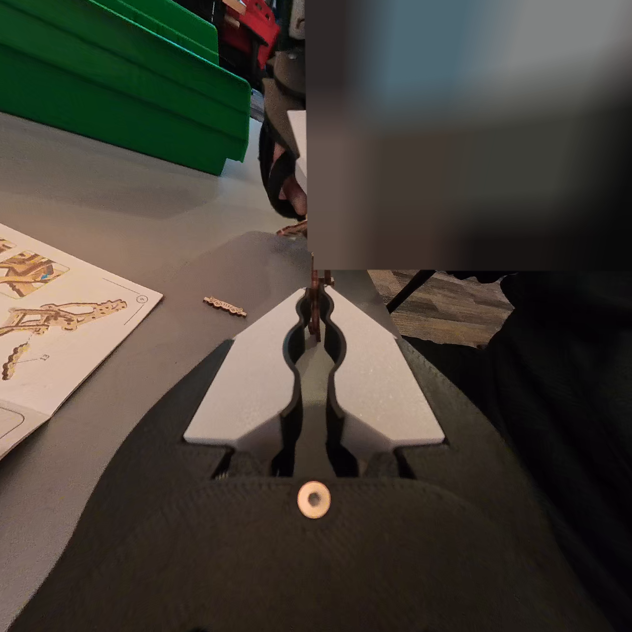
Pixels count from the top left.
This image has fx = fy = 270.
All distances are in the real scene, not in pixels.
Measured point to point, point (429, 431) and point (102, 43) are 13.2 in apart.
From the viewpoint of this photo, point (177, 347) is 6.6 in away.
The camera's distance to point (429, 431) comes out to 2.6 in.
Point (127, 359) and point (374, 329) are 5.5 in apart.
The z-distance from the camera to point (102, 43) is 8.0 in.
